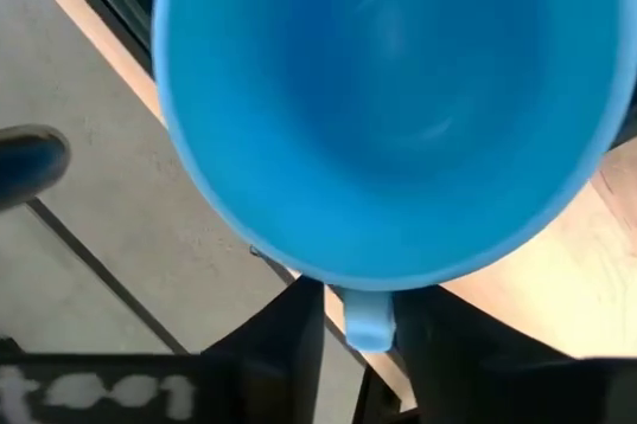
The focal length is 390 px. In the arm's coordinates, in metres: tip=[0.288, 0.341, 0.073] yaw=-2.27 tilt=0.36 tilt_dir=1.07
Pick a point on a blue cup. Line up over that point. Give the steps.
Blue cup: pixel (393, 126)
Where the gripper would land: (361, 283)
Error right in the picture ≈ 0.001 m
Error up in the picture ≈ 0.039 m
Picture right, in the arm's axes = (cos(yaw), sin(yaw)) = (cos(-2.27), sin(-2.27)) = (-0.644, -0.765)
Picture up, in the arm's axes = (-sin(yaw), cos(yaw)) = (0.765, -0.644)
Move = error right · picture right + error up · picture up = 0.001 · (-0.644, -0.765) + 0.039 · (0.765, -0.644) = (0.029, -0.026) m
Target = tip + move = (0.288, 0.341) + (0.029, -0.026) = (0.317, 0.315) m
Distance to move = √(0.029² + (-0.026)²) = 0.039 m
Lined up before moving (within 0.02 m)? 0.039 ≥ 0.02, so no
